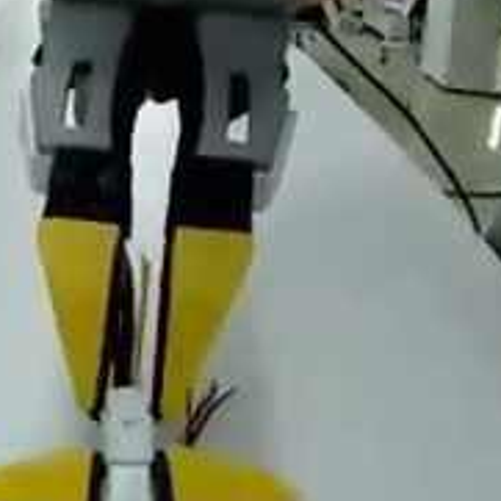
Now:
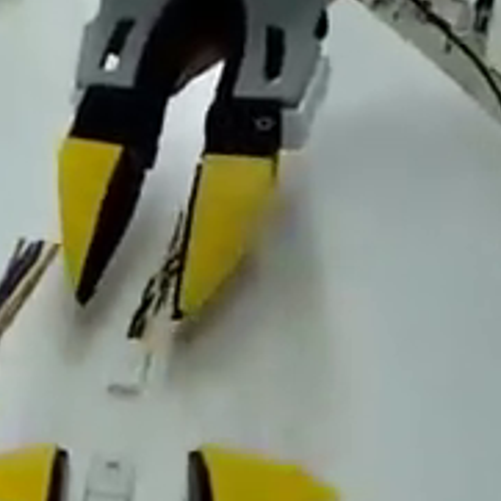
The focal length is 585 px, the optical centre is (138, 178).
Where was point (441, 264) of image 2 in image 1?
[414, 386]
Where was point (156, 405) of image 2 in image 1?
out of view
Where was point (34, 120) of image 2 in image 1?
[22, 252]
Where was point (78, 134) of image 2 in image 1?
moved
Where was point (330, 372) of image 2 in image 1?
out of view
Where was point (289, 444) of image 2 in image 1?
out of view
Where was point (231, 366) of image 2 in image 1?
out of view
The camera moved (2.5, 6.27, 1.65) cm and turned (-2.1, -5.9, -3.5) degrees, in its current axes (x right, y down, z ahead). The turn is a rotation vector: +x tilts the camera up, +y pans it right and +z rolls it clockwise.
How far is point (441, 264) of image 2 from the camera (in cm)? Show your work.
Match in image 1: (414, 386)
Lens distortion: too large to triangulate
Depth by eye ≈ 21.1 cm
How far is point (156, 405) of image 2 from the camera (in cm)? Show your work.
Match in image 1: out of view, so can't triangulate
Depth by eye ≈ 15.3 cm
